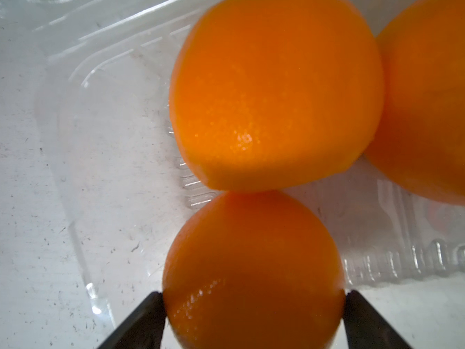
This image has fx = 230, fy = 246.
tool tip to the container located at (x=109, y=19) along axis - 0.10 m
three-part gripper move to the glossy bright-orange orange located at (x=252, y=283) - 0.00 m to the left; 0.02 m up; 0.01 m back
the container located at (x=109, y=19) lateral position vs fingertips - 0.09 m to the left
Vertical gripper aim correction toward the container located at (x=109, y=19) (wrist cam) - up
